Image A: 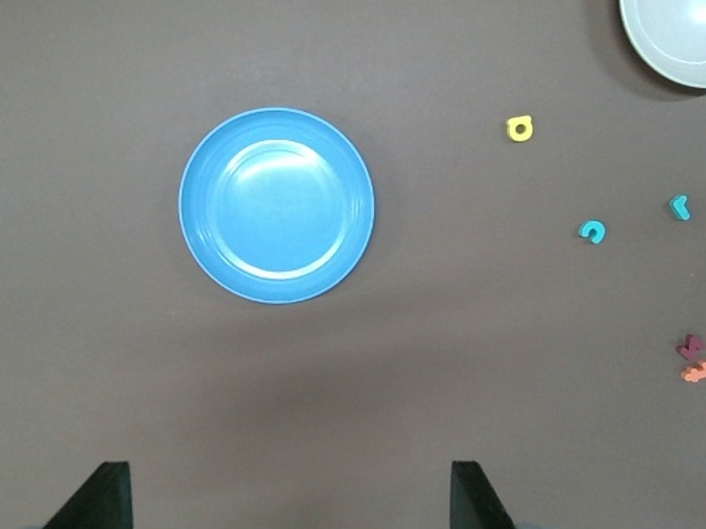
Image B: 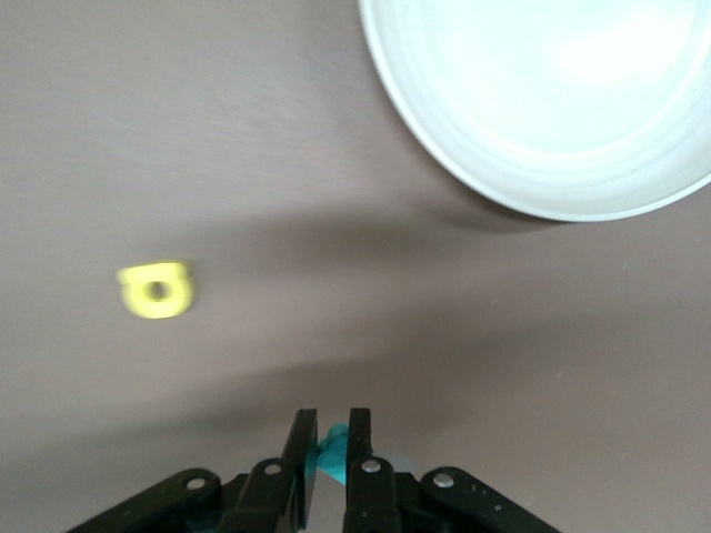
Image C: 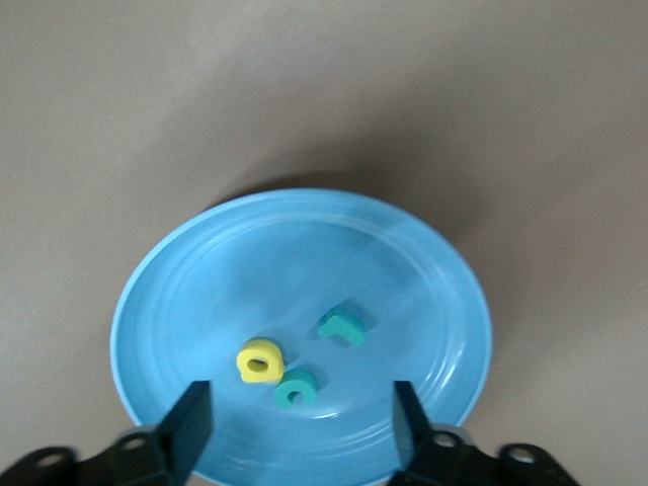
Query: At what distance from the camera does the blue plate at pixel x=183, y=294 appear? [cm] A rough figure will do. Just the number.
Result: 20
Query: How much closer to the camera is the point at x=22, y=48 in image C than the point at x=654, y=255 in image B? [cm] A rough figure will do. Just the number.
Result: 6
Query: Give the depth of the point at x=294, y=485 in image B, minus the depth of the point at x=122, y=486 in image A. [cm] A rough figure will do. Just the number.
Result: -2
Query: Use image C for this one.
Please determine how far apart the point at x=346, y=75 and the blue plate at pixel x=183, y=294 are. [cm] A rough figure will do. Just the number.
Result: 13
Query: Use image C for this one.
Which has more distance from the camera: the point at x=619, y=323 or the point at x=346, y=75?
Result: point at x=619, y=323
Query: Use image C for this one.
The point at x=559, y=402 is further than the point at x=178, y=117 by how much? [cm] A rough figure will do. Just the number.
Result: 9
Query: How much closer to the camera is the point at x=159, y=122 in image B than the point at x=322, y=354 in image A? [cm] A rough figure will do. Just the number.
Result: 41
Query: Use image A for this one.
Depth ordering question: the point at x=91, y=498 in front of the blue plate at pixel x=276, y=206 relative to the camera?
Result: Yes
